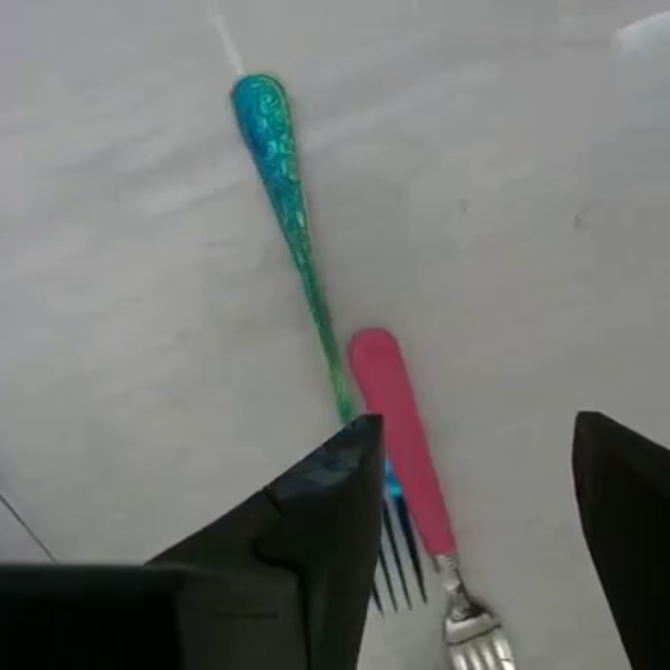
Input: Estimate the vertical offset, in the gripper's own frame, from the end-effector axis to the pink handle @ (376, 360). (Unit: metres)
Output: It's 0.029 m down.
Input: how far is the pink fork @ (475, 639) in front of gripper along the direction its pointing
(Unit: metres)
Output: That'd be 0.110 m.
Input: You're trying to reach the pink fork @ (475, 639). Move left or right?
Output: Right.
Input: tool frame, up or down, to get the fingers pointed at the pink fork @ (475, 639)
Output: Move down.
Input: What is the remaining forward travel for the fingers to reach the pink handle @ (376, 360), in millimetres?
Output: The pink handle @ (376, 360) is 114 mm ahead.
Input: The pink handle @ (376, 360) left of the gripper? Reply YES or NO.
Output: YES.
